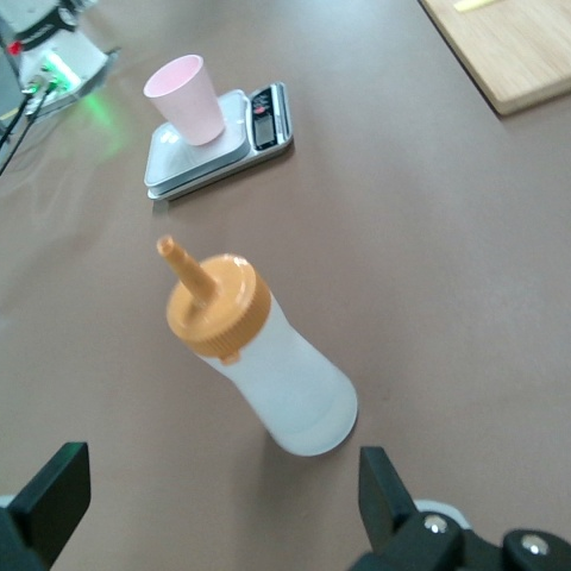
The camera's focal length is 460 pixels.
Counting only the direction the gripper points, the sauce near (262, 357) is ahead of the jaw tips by 7.6 centimetres.
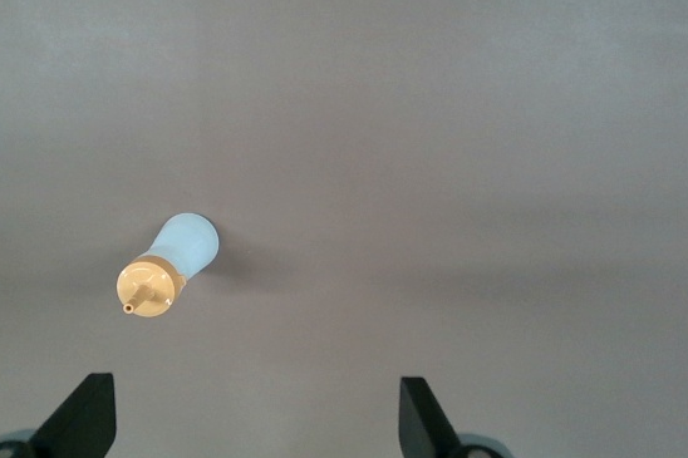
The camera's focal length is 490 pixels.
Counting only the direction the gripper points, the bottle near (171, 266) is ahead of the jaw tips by 27.6 centimetres.
